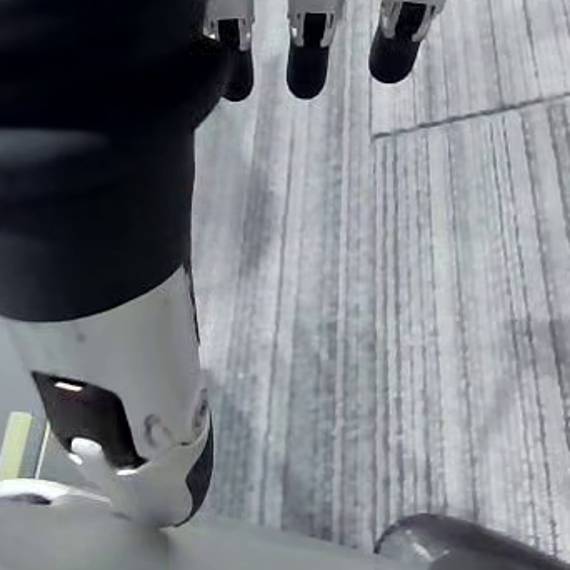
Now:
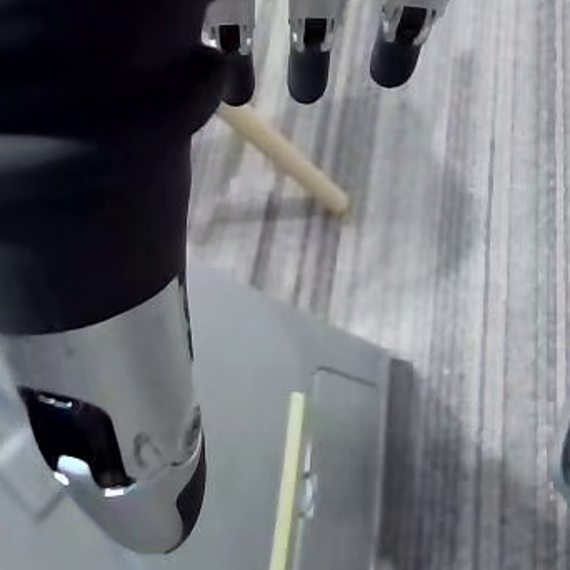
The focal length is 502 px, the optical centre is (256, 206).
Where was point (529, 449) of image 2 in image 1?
[309, 447]
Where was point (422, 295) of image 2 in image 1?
[225, 297]
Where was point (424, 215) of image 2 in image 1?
[231, 217]
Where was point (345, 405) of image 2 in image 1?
hidden
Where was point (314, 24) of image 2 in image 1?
on the gripper
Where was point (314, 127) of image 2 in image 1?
hidden
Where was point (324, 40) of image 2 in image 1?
on the gripper
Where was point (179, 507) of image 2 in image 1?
on the gripper
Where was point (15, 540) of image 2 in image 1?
out of view
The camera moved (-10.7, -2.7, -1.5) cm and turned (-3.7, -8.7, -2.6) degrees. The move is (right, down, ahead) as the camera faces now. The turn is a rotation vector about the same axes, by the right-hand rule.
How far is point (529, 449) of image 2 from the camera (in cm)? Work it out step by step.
Same point in image 1: (309, 447)
Lens distortion: small
Corrected for the turn = (309, 447) rotated by (3.7, 8.7, 2.6) degrees = (375, 418)
Shift in x = 375 − 529 = -154 px
Pixels from centre = 375 − 256 = 119 px
Depth = (focal length × move right − pixels from centre × move ahead) / shift = (502 × (-10.7) − 119 × (-1.5)) / (-154) = (-5371.4 − (-178.5)) / (-154) = -5192.9 / (-154) = 33.7 cm
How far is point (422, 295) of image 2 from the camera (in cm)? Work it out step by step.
Same point in image 1: (225, 297)
Lens distortion: small
Corrected for the turn = (225, 297) rotated by (3.7, 8.7, 2.6) degrees = (298, 264)
Shift in x = 298 − 422 = -124 px
Pixels from centre = 298 − 256 = 42 px
Depth = (focal length × move right − pixels from centre × move ahead) / shift = (502 × (-10.7) − 42 × (-1.5)) / (-124) = (-5371.4 − (-63)) / (-124) = -5308.4 / (-124) = 42.8 cm
